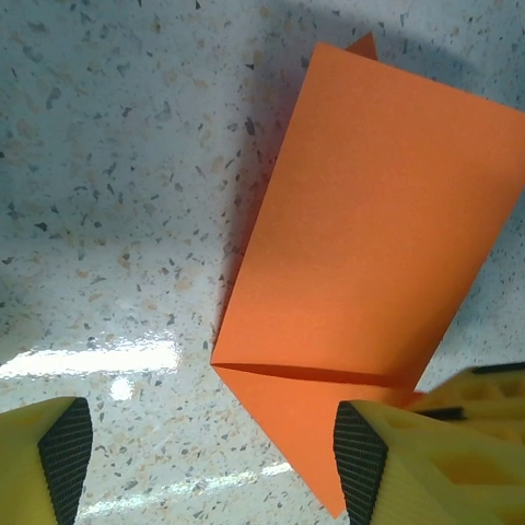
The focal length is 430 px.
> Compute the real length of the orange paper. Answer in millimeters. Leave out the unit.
126
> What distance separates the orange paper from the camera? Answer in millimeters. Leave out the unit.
128
